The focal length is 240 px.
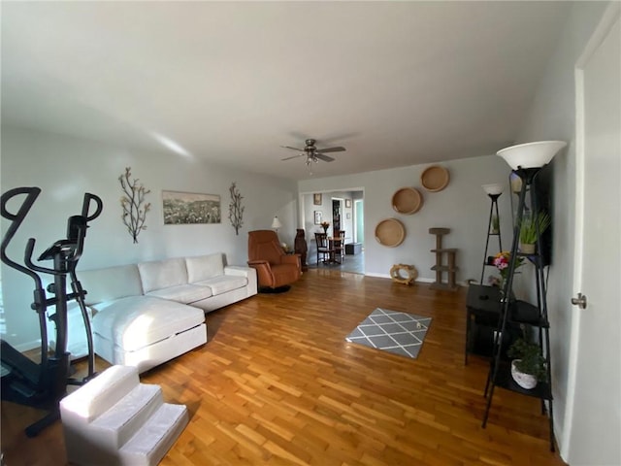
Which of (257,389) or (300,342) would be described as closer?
(257,389)

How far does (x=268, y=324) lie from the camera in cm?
312

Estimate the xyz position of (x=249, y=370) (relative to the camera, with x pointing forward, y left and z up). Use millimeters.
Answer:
(2182, 542, -1226)

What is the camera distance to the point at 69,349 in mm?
2428

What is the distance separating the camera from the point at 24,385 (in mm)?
1764

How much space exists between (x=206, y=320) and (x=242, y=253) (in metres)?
1.90

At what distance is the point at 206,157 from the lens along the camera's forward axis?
4.01m

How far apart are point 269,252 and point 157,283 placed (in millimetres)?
2036

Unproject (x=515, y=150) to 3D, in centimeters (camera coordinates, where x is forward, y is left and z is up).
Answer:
(136, -115, 46)

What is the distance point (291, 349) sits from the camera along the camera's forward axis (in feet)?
8.21

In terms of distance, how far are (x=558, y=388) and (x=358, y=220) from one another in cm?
857

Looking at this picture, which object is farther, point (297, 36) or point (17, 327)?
point (17, 327)

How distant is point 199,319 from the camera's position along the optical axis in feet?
8.34

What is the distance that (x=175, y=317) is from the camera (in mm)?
2387

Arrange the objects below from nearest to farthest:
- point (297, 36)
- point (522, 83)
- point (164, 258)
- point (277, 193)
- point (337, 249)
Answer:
point (297, 36)
point (522, 83)
point (164, 258)
point (277, 193)
point (337, 249)

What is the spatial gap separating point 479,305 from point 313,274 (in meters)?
4.06

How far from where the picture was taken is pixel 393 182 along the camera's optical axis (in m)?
5.19

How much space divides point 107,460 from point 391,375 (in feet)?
6.36

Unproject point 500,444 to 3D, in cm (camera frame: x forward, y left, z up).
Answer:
(141, -110, -122)

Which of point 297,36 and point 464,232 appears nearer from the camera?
point 297,36

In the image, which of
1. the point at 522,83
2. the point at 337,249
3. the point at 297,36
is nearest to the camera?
the point at 297,36

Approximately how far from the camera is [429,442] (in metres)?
1.44

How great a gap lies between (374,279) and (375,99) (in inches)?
155
